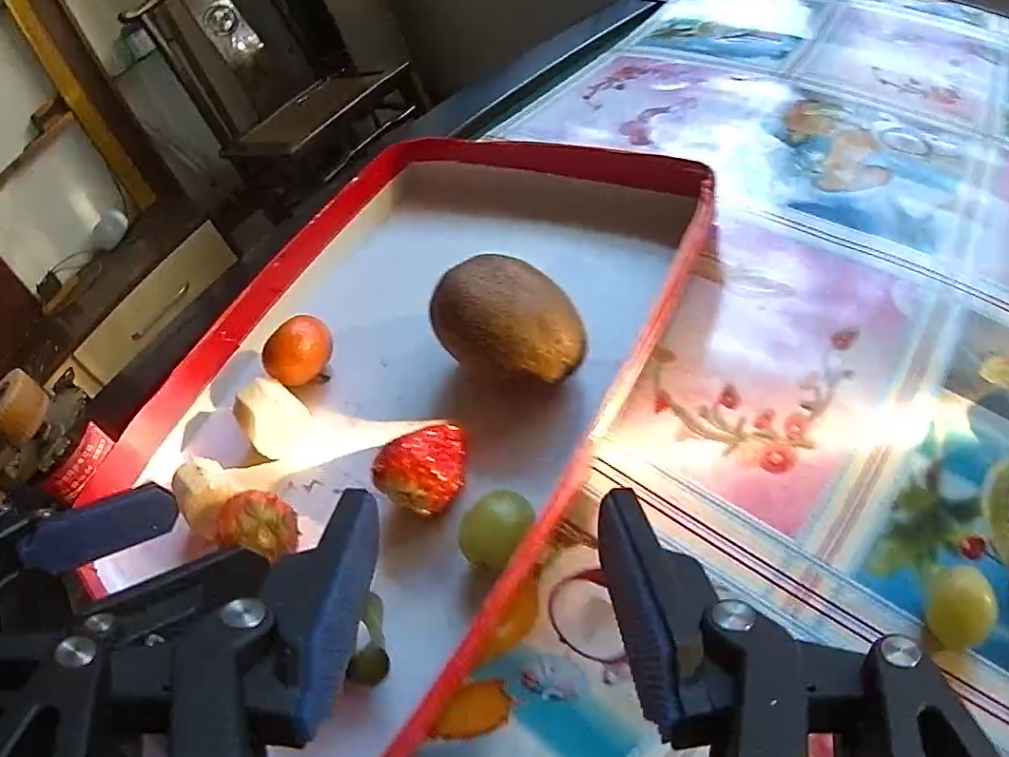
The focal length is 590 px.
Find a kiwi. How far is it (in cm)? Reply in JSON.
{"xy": [507, 320], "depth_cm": 19.6}
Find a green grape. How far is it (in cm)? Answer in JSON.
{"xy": [496, 529], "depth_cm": 16.6}
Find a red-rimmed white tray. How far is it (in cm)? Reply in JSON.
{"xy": [643, 340], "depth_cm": 18.1}
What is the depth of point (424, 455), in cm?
18.4
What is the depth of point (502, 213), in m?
0.30
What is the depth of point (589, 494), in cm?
18.7
